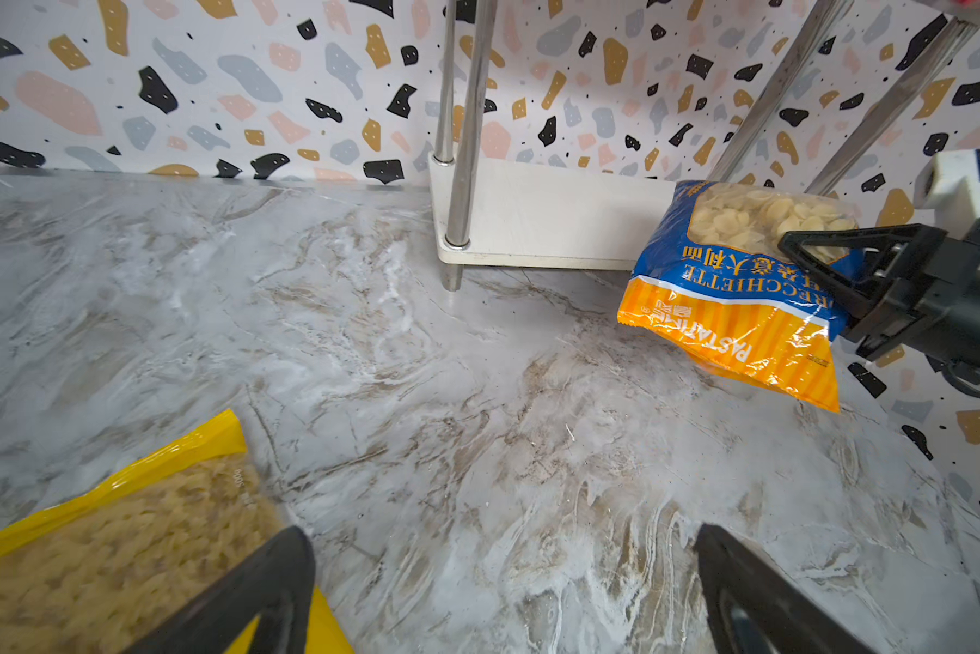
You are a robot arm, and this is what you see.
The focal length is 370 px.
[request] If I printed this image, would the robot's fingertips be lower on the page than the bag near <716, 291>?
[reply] Yes
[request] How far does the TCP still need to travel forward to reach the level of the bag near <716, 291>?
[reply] 20.9 centimeters
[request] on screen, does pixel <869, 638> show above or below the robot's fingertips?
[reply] Below
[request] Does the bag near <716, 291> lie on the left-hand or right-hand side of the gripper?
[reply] Right
